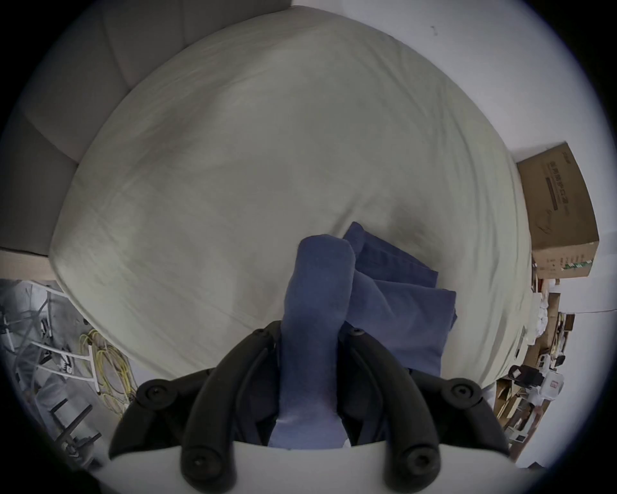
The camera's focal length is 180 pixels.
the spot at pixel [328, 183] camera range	0.185 meters
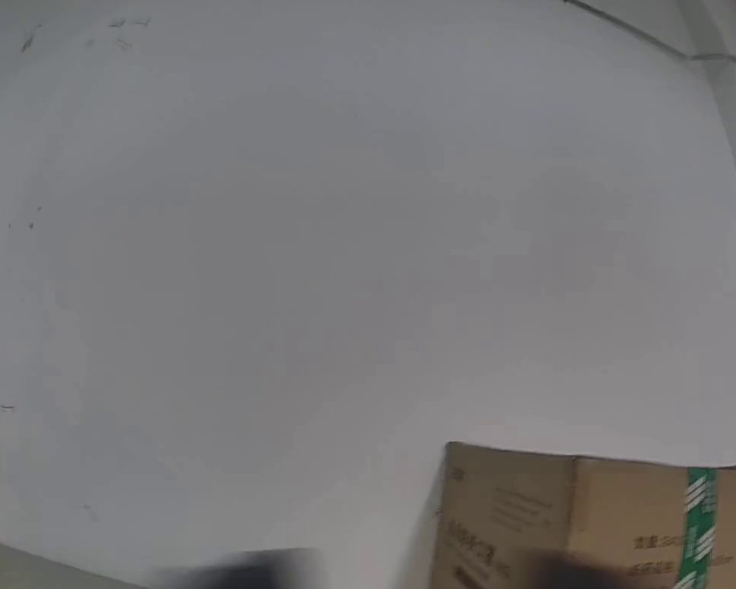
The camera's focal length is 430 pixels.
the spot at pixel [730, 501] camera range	0.486 meters
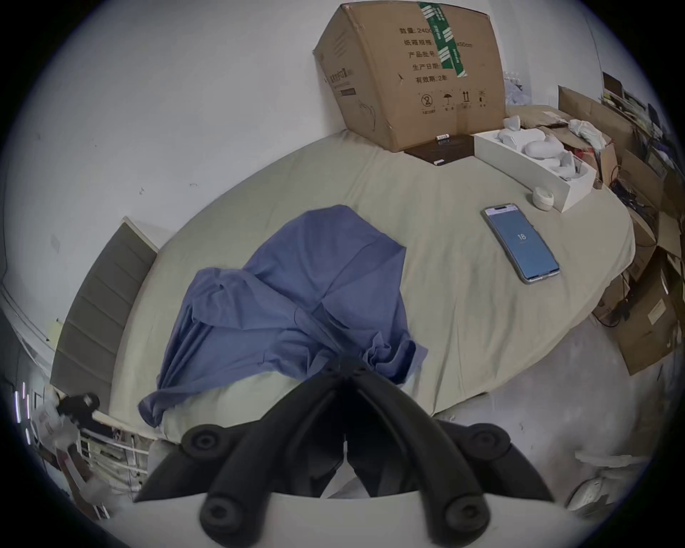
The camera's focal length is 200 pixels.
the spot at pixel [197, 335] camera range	0.336 meters
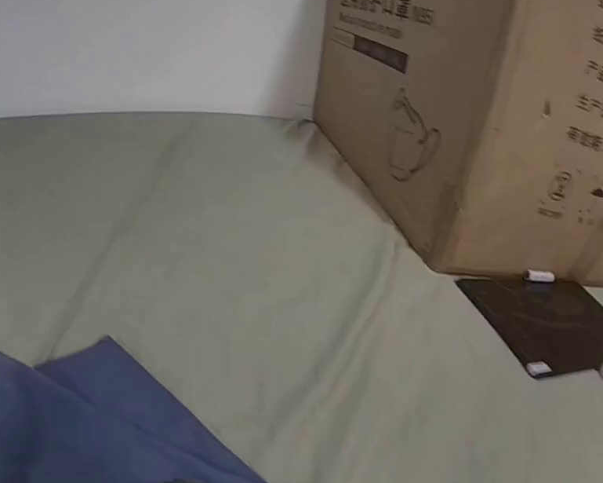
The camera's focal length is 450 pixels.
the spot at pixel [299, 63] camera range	0.974 meters
